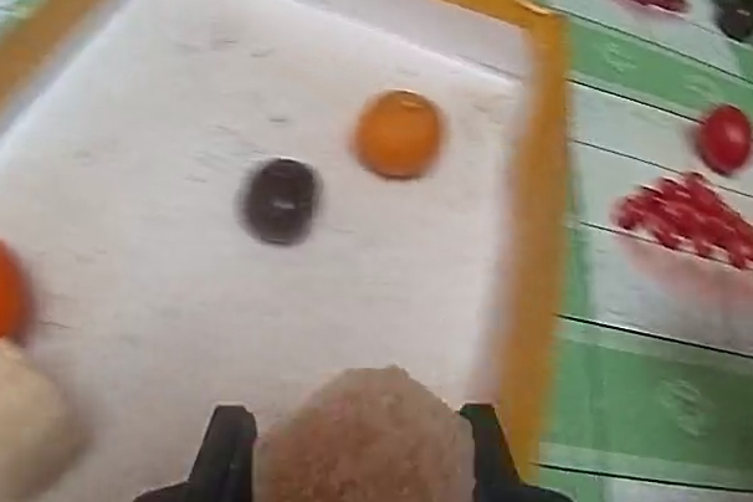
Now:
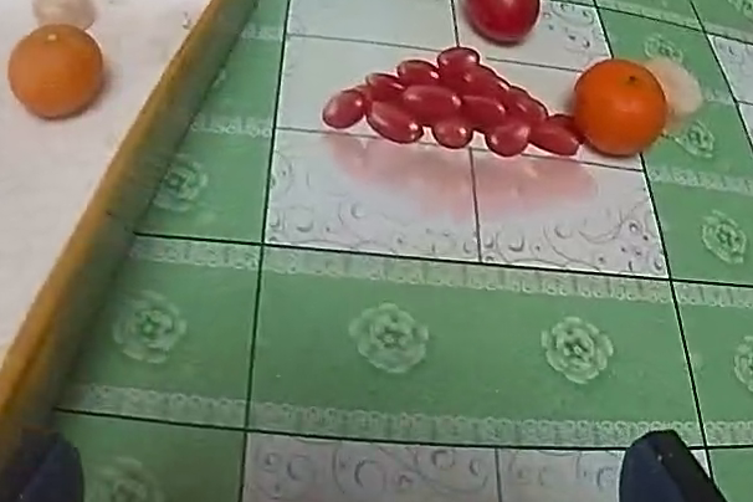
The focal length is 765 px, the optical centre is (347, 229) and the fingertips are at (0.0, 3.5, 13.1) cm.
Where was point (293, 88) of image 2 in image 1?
[583, 189]
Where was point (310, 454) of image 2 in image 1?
[648, 494]
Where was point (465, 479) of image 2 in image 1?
out of view
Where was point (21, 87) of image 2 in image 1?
[374, 143]
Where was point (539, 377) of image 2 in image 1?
out of view
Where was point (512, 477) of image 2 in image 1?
out of view
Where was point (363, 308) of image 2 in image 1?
[665, 382]
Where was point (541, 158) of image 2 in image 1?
out of view
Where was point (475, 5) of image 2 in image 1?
[706, 138]
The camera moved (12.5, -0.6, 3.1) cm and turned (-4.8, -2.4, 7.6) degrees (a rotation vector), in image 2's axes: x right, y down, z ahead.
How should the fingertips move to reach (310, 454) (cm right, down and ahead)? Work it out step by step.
In image 1: (648, 494)
Lens distortion: too large to triangulate
Depth by eye ≈ 19.2 cm
Right of the camera ≈ -1.0 cm
Down from the camera ≈ 5.8 cm
From the fingertips = (right, down, depth) - fingertips = (-1.0, 5.8, 19.2) - (0.0, 3.5, 13.1) = (-1.0, 2.3, 6.1) cm
Between the fingers? no
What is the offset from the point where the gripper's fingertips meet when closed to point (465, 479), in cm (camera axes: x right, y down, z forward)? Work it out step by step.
In image 1: out of view, so can't triangulate
Depth by eye ≈ 19.3 cm
Right of the camera ≈ 3.1 cm
Down from the camera ≈ 6.6 cm
From the fingertips = (right, down, depth) - fingertips = (3.1, 6.6, 19.3) - (0.0, 3.5, 13.1) = (3.1, 3.1, 6.2) cm
Between the fingers? no
